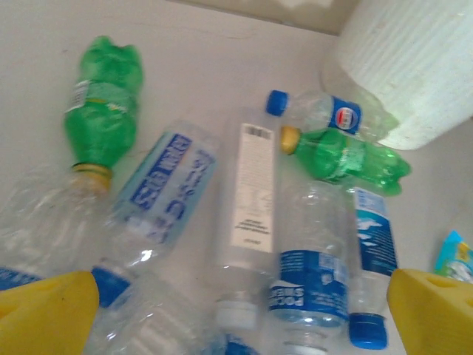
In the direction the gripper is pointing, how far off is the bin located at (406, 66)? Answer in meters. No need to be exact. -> 0.30 meters in the pointing direction.
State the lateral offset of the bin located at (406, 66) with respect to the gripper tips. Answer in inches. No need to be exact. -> Just about 8 inches right.
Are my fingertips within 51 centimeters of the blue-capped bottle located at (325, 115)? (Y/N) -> Y
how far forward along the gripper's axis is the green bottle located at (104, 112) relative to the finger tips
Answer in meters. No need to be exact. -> 0.17 meters.
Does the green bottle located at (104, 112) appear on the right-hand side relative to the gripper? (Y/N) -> N
